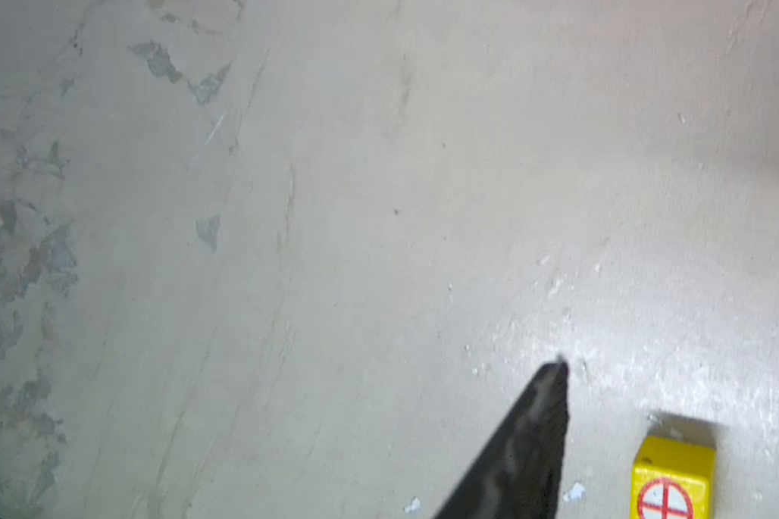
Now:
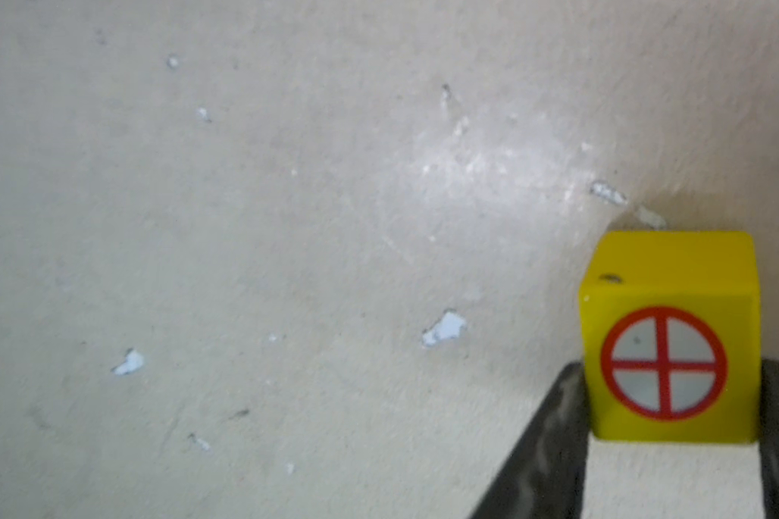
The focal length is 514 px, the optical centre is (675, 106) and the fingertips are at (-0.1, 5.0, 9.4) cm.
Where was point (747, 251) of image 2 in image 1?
[714, 454]
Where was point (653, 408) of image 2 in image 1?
out of view
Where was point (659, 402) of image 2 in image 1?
out of view
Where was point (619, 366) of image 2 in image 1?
[645, 506]
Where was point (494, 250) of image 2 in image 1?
[601, 448]
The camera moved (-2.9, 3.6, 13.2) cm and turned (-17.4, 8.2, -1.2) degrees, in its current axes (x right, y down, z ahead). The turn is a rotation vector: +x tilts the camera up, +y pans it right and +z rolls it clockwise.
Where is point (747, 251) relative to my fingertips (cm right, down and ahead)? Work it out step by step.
Match in image 1: (714, 454)
Lens distortion: small
Corrected for the turn = (714, 454) rotated by (17.4, -8.2, 1.2) degrees = (635, 260)
Parallax in x = 635 − 747 = -112 px
Pixels from centre = 635 − 675 = -40 px
Depth = (focal length × move right − pixels from centre × move ahead) ÷ parallax = (514 × (-2.9) − (-40) × 13.2) ÷ (-112) = (-1490.6 − (-528)) ÷ (-112) = -962.6 ÷ (-112) = 8.6 cm
Right of the camera = (x − centre x) × depth ÷ focal length = (747 − 675) × 8.6 ÷ 514 = 1.2 cm
Down from the camera = (y − centre y) × depth ÷ focal length = (251 − 106) × 8.6 ÷ 514 = 2.4 cm
Offset = (right, down, depth) − fingertips = (1.2, 2.4, 8.6) − (-0.1, 5.0, 9.4) = (1.3, -2.6, -0.8) cm
Is that point where the fingertips would close? no
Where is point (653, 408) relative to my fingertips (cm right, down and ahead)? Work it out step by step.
Match in image 1: out of view, so can't triangulate
Depth by eye ≈ 8.7 cm
Right of the camera ≈ -0.4 cm
Down from the camera ≈ 4.8 cm
Offset = (right, down, depth) − fingertips = (-0.4, 4.8, 8.7) − (-0.1, 5.0, 9.4) = (-0.3, -0.2, -0.7) cm
Is that point where the fingertips would close? yes
